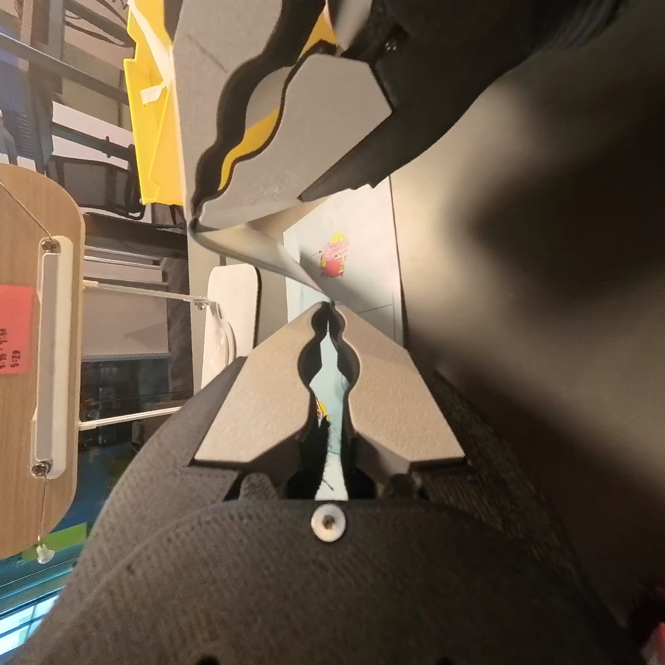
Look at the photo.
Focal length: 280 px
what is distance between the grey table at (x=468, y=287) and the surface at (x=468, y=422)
8.6 centimeters

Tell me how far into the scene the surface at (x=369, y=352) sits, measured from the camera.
9.8 centimeters

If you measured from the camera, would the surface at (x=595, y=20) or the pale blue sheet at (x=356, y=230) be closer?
the surface at (x=595, y=20)

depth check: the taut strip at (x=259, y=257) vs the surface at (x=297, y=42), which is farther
the taut strip at (x=259, y=257)

